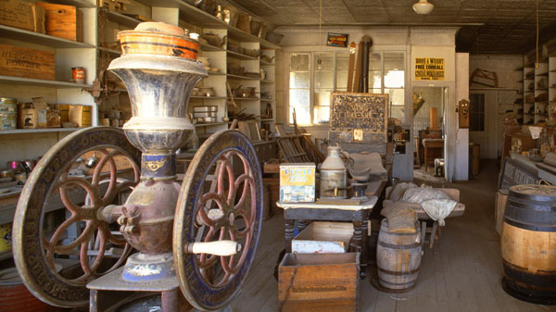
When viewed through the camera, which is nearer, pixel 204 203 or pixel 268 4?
pixel 204 203

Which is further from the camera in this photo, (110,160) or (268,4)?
(268,4)

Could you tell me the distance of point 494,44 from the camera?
1327cm

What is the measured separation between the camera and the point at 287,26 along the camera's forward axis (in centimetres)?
1027

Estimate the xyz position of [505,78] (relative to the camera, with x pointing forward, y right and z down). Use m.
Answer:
(15.36, 7.57, -2.59)

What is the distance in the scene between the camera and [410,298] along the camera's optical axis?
3744 millimetres

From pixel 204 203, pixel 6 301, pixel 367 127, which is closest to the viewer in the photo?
pixel 204 203

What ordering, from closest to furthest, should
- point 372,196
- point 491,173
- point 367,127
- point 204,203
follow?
point 204,203 → point 372,196 → point 367,127 → point 491,173

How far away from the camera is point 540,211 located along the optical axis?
3389mm

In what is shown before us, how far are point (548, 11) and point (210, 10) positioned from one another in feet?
21.8

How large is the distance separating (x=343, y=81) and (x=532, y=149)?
4644mm

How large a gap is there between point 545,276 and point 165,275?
2.89 meters

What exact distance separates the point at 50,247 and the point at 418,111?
1492 cm

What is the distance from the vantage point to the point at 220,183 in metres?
2.16

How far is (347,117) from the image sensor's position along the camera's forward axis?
7328 mm

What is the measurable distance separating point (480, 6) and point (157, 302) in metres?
8.30

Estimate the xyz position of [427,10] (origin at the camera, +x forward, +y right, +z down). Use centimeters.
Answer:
(721, 234, -227)

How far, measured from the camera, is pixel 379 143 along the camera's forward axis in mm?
7109

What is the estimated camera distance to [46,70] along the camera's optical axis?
391 centimetres

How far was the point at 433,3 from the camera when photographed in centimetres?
819

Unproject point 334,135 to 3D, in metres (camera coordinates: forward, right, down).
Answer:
(7.28, 0.88, -0.32)

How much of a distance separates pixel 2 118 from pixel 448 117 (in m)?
9.28
